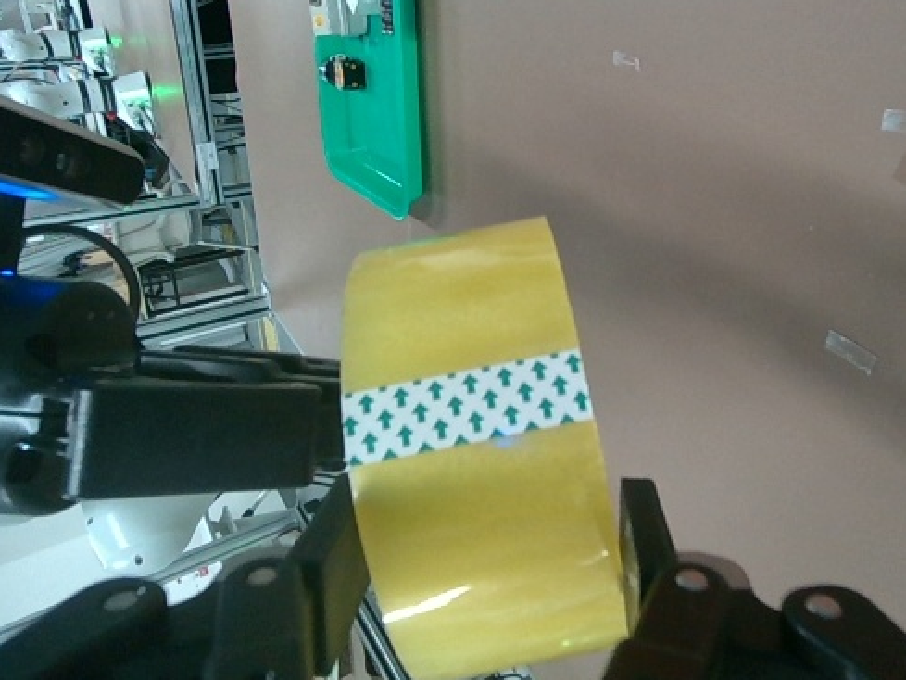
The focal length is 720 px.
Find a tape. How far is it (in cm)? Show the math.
Position in the image: (484, 517)
Edges: (353, 478), (596, 428)
Size in pixels = sqrt((596 - 353)^2 + (478 - 428)^2) = 248 px
Physical size ≈ 4.7 cm
Depth = focal length * physical size / size in pixels = 720 * 4.7 / 248 = 13.6 cm
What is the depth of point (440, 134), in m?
0.76
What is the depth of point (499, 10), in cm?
61.9
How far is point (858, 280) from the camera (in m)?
0.39
